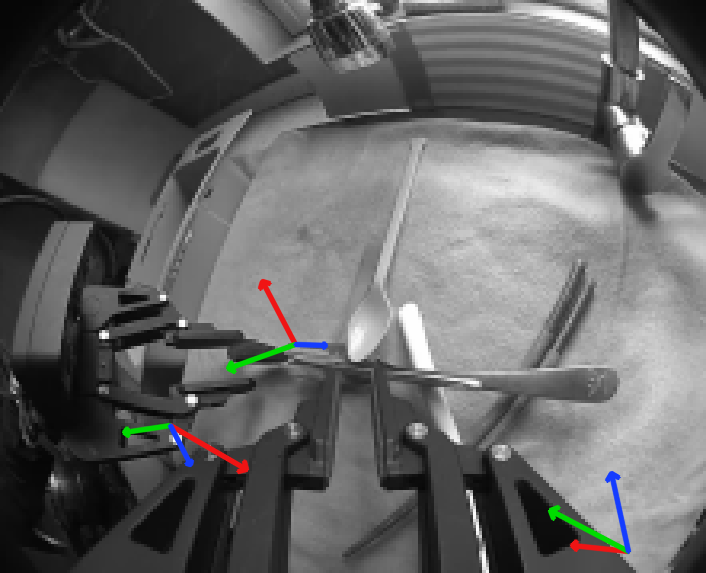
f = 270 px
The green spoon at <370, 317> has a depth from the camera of 0.155 meters.
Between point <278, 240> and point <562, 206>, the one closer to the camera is point <562, 206>.
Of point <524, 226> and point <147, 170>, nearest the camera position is point <524, 226>.
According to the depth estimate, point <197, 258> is 0.252 meters from the camera.
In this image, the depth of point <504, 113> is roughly 0.184 meters.
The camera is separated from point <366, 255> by 0.178 meters.
